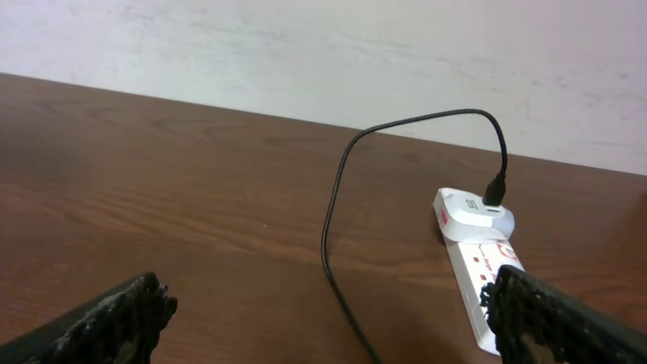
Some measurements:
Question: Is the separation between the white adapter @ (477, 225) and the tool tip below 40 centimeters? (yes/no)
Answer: yes

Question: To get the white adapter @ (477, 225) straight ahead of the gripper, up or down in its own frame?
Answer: down

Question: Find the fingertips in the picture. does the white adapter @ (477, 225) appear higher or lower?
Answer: higher

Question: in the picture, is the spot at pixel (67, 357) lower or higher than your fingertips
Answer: lower

